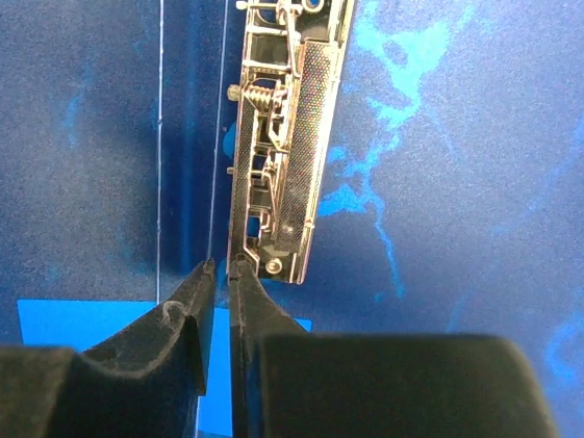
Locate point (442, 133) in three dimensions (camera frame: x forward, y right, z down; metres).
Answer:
(0.147, 0.047, -0.027)

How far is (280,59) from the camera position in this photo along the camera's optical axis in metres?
0.13

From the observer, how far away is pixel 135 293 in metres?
0.17

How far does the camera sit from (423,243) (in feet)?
0.54

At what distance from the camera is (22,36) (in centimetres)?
12.6

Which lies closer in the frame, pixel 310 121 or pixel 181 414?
pixel 181 414

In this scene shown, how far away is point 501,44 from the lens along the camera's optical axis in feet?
0.45

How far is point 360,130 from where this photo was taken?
14.5 cm

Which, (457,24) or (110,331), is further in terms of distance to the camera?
(110,331)

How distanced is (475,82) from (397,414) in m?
0.13

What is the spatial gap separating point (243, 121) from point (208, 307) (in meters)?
0.06

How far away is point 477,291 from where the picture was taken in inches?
6.92

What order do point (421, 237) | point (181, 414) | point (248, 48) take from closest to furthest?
point (181, 414) → point (248, 48) → point (421, 237)

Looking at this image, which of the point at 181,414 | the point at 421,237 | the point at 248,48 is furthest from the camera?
the point at 421,237

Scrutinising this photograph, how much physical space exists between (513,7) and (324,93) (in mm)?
57

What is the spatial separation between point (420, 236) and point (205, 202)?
0.08m

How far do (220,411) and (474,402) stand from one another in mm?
188

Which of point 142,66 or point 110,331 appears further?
point 110,331

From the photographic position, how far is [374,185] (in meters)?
0.15

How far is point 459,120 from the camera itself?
0.15 metres

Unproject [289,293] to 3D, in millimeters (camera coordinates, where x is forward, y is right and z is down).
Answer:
(172, -1, 28)

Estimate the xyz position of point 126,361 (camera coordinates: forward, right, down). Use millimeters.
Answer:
(66, -25, 22)

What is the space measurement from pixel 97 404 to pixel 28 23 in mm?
125
